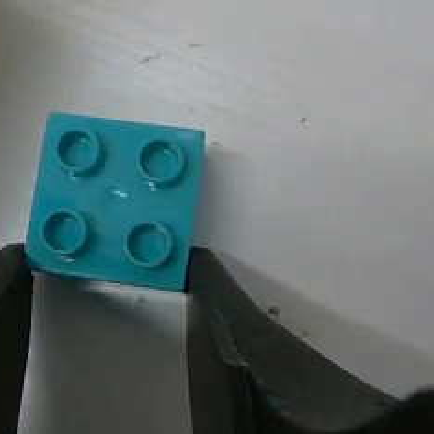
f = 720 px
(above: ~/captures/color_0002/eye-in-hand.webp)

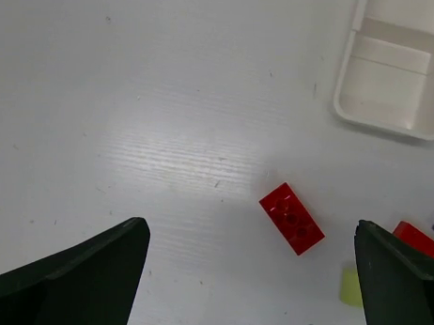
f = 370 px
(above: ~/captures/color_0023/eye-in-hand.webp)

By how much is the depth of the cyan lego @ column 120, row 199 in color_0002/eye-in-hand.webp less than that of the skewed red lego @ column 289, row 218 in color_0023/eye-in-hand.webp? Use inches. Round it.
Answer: 8 inches
